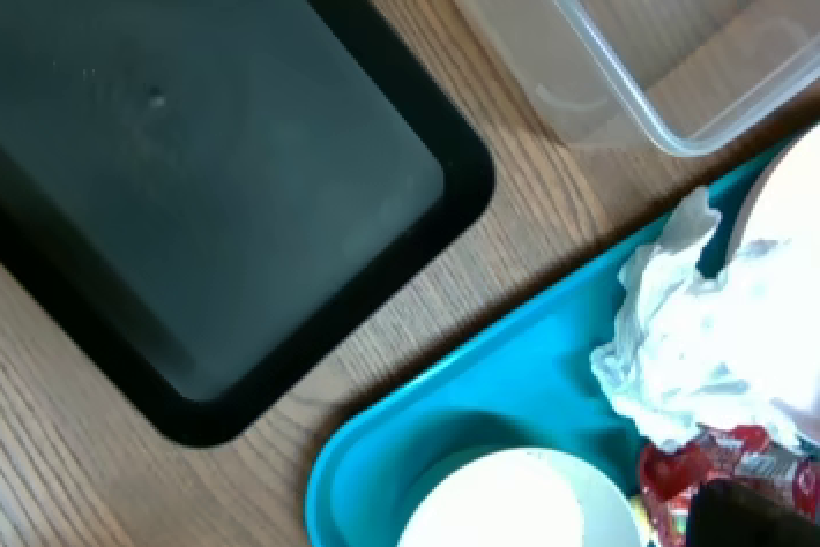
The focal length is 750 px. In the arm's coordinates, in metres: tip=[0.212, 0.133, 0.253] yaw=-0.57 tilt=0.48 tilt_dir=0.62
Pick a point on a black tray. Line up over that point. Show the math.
Black tray: pixel (209, 264)
Spot straight below the gripper: (227, 305)
Gap right in the picture: about -0.008 m
Gap up in the picture: about 0.018 m
Picture right, in the arm's axes = (cos(yaw), sin(yaw)) = (cos(-0.57), sin(-0.57)) = (0.842, -0.540)
Picture up, in the arm's axes = (-sin(yaw), cos(yaw)) = (0.540, 0.842)
Move = gap right * picture right + gap up * picture up = -0.008 * (0.842, -0.540) + 0.018 * (0.540, 0.842) = (0.003, 0.019) m
New position = tip + move = (0.212, 0.133) + (0.003, 0.019) = (0.215, 0.152) m
Length of the move = sqrt(0.003^2 + 0.019^2) = 0.019 m
Lined up to begin with (within 0.02 m)? 0.019 < 0.02, so yes
